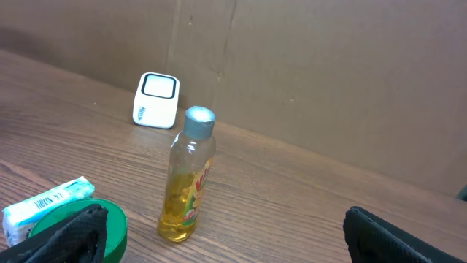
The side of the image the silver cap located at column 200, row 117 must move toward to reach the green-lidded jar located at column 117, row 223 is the left.
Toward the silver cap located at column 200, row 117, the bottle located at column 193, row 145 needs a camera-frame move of 0.3in right, 1.1in up and 0.2in back.
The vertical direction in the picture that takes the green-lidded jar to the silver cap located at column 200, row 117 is up.
